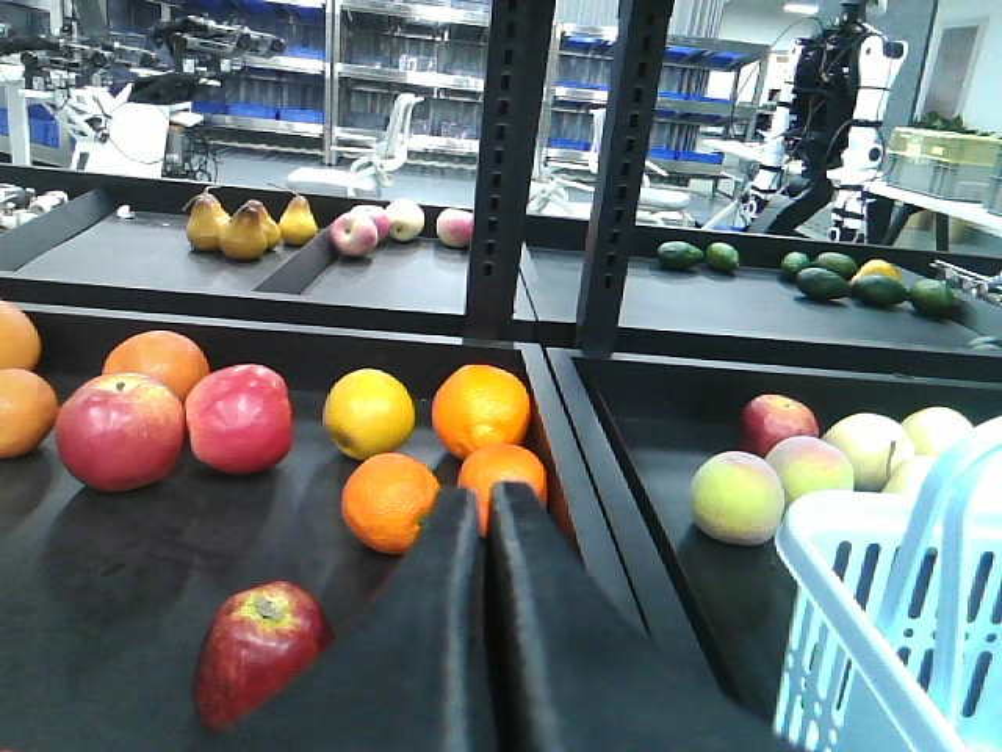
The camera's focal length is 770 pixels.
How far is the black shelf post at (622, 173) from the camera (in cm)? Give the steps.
Actual size ≈ 4.3 cm
Opposite edges: (601, 170), (641, 177)
Apparent size = √((641 − 601)² + (177 − 170)²) = 41 px
Distance = focal length × actual size ÷ apparent size = 770 × 4.3 ÷ 41 = 80.8 cm
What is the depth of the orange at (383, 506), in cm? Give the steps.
Actual size ≈ 6.9 cm
Opposite edges: (365, 542), (408, 457)
Apparent size = √((408 − 365)² + (542 − 457)²) = 95 px
Distance = focal length × actual size ÷ apparent size = 770 × 6.9 ÷ 95 = 55.9 cm
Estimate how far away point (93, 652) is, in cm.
46.3
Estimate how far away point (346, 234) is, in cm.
136.9
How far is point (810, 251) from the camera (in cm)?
164.8
